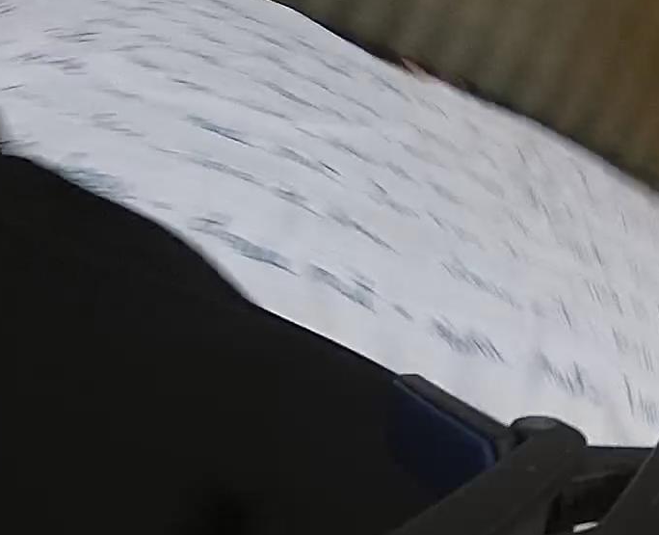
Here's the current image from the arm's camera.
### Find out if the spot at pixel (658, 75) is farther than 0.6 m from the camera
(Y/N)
Y

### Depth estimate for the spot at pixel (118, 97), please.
approx. 0.370 m

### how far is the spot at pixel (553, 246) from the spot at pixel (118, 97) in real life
approx. 0.320 m

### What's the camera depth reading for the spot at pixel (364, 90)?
approx. 0.621 m

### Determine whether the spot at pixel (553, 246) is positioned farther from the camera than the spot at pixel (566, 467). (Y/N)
Y

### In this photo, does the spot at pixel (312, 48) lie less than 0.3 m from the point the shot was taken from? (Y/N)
N

